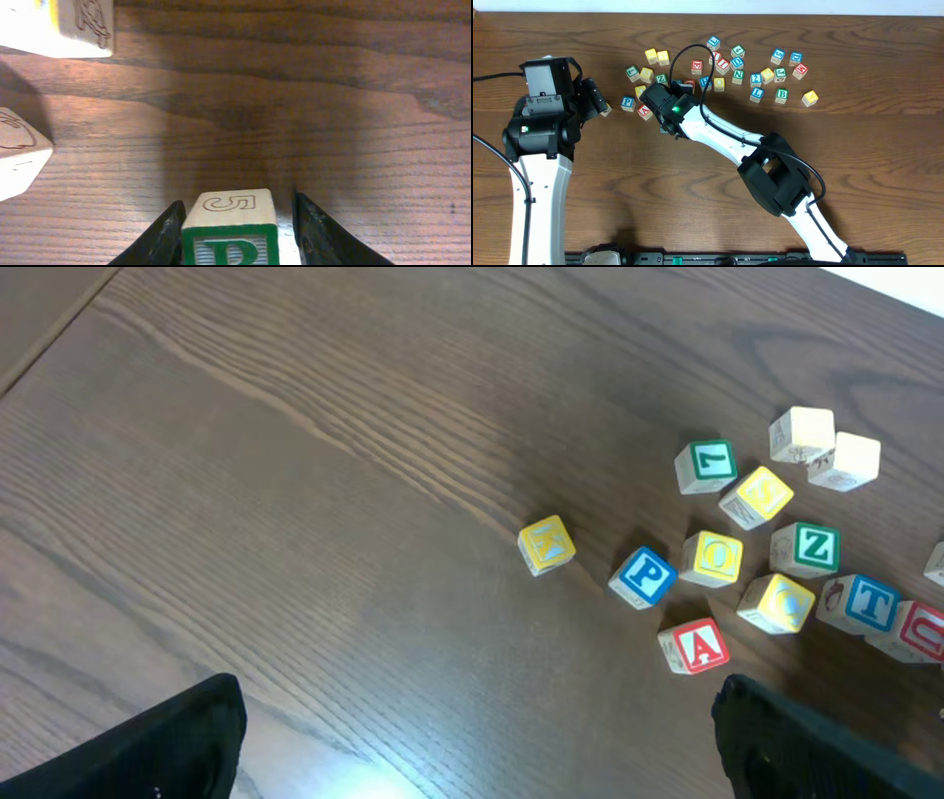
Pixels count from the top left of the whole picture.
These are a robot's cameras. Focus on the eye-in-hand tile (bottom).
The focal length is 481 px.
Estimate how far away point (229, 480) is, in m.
0.382
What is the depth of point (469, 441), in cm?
38.4
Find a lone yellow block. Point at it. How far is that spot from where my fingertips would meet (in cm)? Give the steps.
Where the fingertips would meet: at (470, 703), depth ~ 9.5 cm
Lone yellow block: at (549, 543), depth ~ 33.0 cm
Forward = object depth - fingertip depth = 33.0 - 9.5 = 23.5 cm
Right of the fingertips ~ 5.2 cm
Down from the fingertips ~ -2.6 cm
Total distance = sqrt(forward**2 + right**2 + down**2) = sqrt(23.5**2 + 5.2**2 + (-2.6)**2) = 24.2 cm
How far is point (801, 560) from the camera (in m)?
0.322
